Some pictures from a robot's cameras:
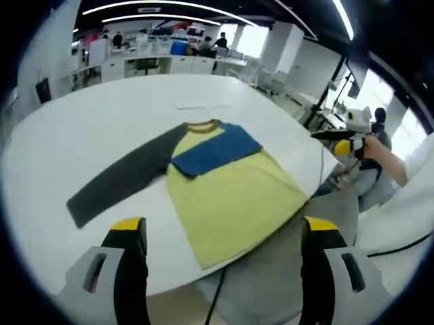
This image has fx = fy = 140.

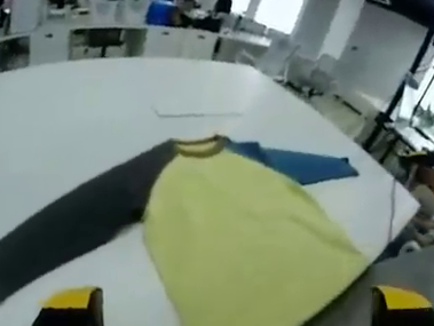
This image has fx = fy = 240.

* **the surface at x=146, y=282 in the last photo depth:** 28.3 cm.
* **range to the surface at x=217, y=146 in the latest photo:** 56.8 cm.
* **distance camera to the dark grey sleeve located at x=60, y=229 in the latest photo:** 30.3 cm.
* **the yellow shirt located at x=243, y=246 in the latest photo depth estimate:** 36.7 cm.
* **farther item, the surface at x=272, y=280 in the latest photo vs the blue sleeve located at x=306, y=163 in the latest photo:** The blue sleeve located at x=306, y=163 in the latest photo.
